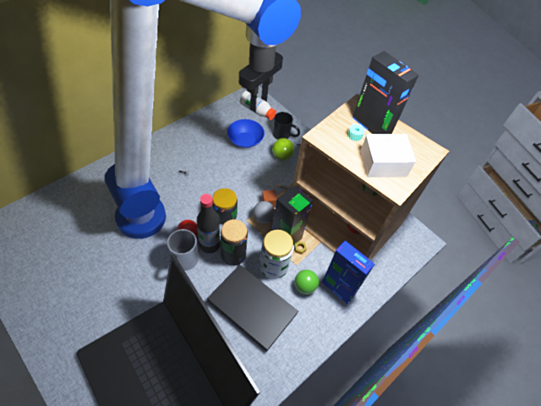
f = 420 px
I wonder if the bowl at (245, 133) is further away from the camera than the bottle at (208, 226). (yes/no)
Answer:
Yes
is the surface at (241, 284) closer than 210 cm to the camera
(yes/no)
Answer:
Yes
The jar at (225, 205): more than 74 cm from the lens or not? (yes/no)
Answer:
Yes
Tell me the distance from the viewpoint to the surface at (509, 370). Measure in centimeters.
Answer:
193.7 cm
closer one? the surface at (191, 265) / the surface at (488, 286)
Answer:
The surface at (191, 265)
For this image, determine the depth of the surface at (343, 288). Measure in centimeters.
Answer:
110.5 cm
